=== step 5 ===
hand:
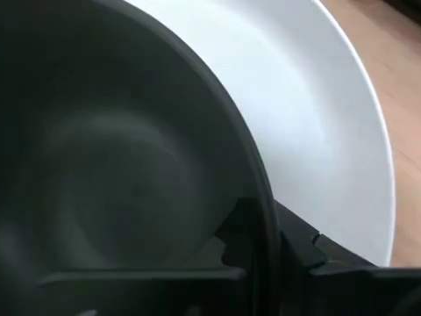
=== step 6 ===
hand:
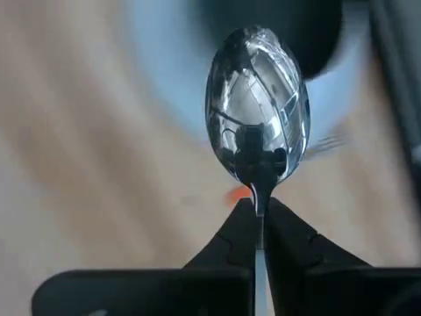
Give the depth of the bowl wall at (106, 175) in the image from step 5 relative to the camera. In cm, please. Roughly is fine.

Around 14 cm.

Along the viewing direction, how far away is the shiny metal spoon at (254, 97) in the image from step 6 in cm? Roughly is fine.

Around 10 cm.

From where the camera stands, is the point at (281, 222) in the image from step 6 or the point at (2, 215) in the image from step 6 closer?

The point at (281, 222) in the image from step 6.

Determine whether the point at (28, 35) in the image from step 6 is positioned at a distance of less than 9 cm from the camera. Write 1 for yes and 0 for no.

0

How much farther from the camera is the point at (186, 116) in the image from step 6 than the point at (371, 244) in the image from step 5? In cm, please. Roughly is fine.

15 cm.

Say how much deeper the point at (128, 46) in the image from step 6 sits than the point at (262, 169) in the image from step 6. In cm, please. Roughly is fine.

Around 15 cm.

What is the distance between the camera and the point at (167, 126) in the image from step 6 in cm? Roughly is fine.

Around 27 cm.

